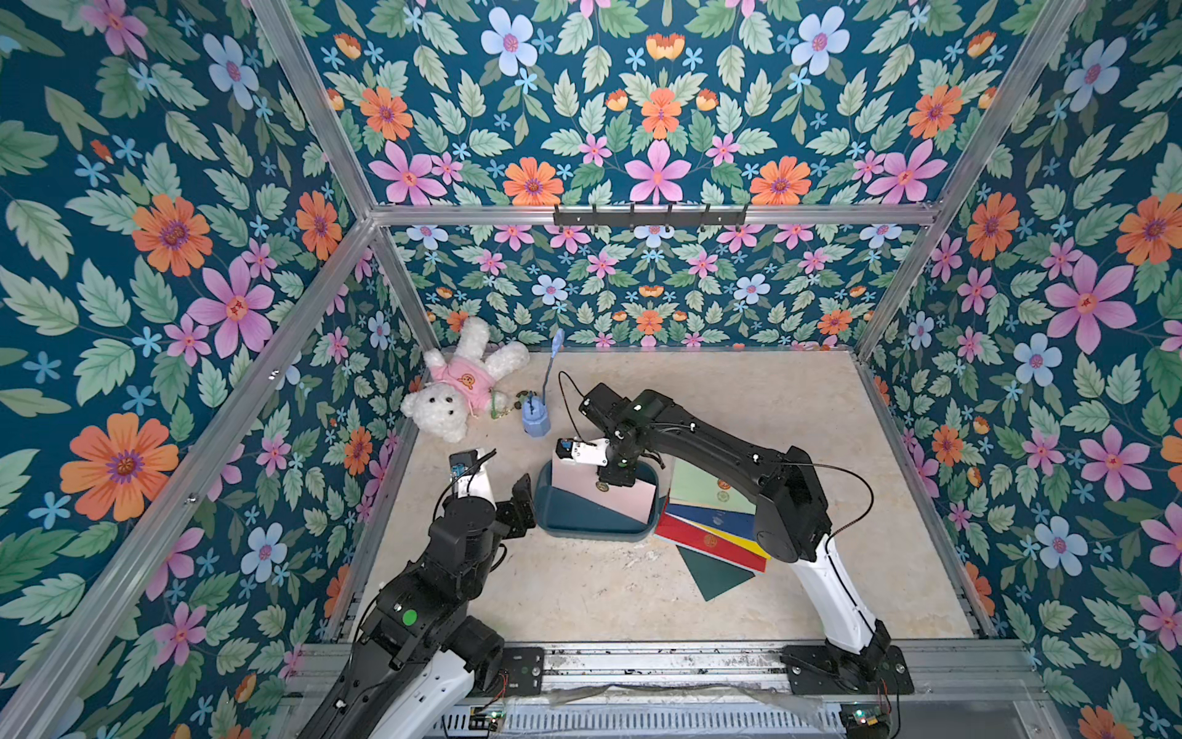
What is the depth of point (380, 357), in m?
1.04
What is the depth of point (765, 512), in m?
0.54
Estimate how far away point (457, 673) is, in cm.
62.1
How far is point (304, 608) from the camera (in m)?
0.80
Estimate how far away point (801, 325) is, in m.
1.21
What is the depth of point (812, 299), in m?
1.15
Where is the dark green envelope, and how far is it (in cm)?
(711, 576), 85.6 cm
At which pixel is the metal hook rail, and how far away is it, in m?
(668, 218), 0.932 m
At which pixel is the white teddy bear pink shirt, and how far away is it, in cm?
(461, 387), 104.2 cm
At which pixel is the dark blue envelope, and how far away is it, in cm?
(746, 524), 91.2 cm
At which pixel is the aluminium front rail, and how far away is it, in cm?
(580, 684), 74.0 cm
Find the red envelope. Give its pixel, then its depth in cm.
(672, 529), 91.6 cm
